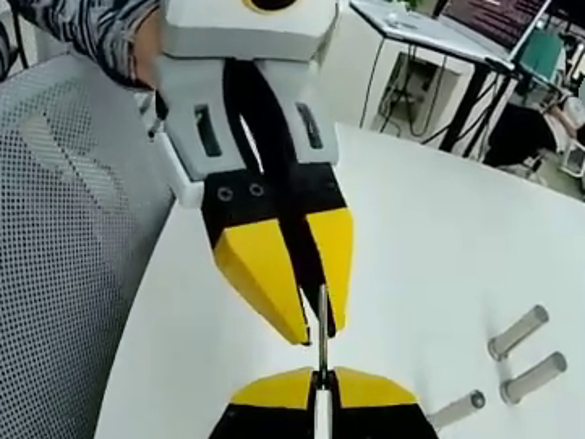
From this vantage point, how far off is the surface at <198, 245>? 28.9 cm.
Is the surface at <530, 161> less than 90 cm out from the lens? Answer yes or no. no
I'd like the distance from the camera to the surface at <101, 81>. I'd say 22.8 cm.
